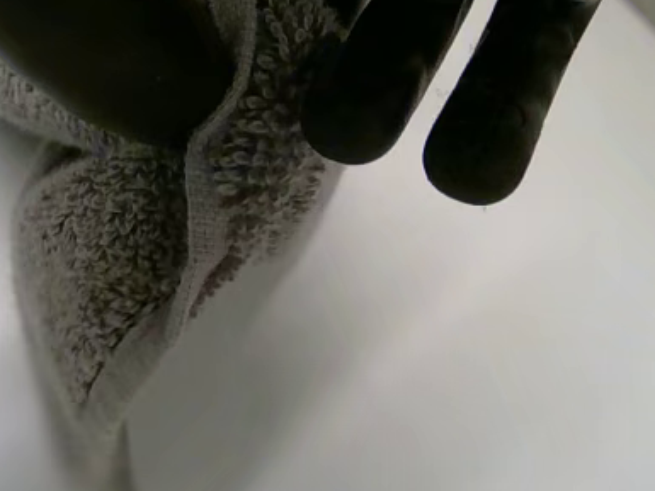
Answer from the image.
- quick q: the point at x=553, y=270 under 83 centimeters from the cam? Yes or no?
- Yes.
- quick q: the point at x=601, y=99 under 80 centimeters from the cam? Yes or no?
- Yes.
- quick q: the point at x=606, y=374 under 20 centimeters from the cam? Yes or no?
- No.
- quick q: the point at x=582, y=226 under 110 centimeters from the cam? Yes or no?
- Yes.
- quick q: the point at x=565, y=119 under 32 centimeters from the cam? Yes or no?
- No.
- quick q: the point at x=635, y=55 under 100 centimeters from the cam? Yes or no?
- Yes.
